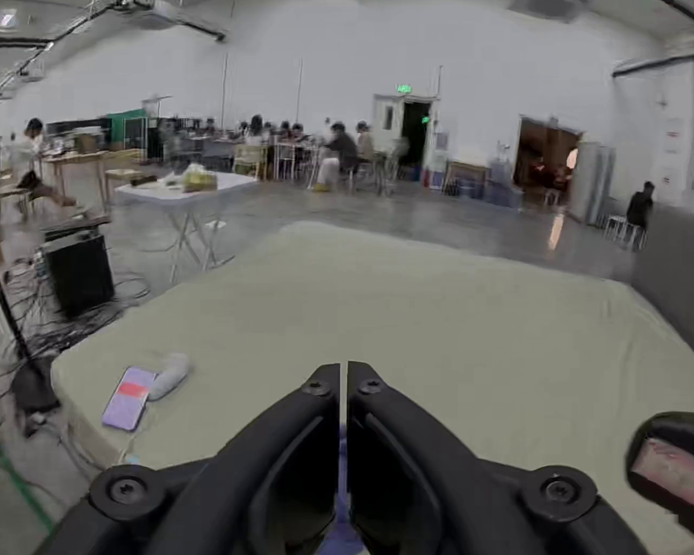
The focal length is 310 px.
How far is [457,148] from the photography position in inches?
246.28

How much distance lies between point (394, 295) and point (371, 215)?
314.3 centimetres

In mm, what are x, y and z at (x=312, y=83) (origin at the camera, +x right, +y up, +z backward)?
(-866, 4824, -6570)

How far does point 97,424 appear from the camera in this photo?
419 mm

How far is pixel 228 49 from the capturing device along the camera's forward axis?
6.710m

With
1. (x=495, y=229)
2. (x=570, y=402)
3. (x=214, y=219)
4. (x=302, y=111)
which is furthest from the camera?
(x=302, y=111)

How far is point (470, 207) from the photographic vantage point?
17.874 feet

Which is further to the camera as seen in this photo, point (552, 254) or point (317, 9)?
point (317, 9)

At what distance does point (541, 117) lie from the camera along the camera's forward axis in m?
5.363

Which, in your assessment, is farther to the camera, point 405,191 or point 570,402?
point 405,191

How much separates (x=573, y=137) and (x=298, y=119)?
22.825 ft

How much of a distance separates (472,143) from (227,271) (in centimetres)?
672.0

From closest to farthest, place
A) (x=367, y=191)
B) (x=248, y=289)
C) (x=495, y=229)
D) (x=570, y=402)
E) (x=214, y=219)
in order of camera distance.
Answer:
(x=570, y=402) < (x=248, y=289) < (x=214, y=219) < (x=495, y=229) < (x=367, y=191)

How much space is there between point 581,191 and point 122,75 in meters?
13.322

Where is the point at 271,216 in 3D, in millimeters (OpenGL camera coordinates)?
(-889, 706, -3455)

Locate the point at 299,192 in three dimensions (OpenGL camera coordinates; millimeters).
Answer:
(-790, 1405, -4913)

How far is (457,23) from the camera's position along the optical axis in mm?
5012

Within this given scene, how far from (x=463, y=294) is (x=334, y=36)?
767.6 cm

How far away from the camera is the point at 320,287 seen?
3.442 feet

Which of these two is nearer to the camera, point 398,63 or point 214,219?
point 214,219

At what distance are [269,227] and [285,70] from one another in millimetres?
6005

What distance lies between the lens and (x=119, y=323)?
0.693m

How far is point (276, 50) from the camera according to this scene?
21.064ft
